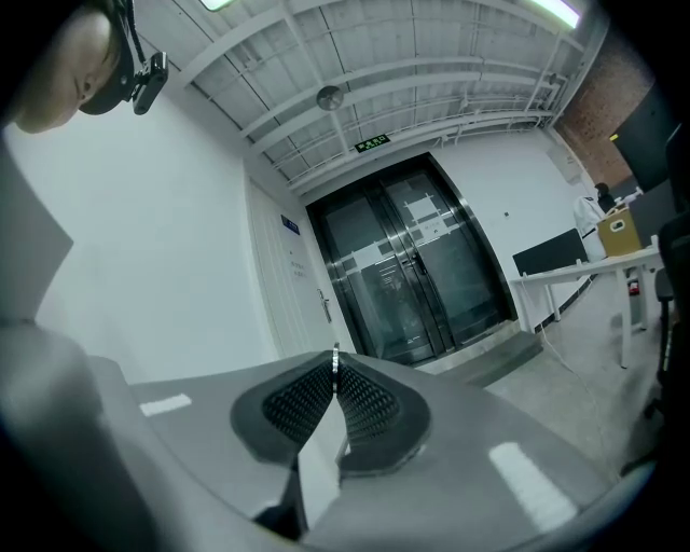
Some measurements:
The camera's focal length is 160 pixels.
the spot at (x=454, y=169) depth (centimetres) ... 167.6
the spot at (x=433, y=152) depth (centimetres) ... 177.6
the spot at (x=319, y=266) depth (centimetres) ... 172.2
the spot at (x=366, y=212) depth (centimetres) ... 204.2
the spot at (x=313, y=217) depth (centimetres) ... 214.4
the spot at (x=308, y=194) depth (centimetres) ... 219.4
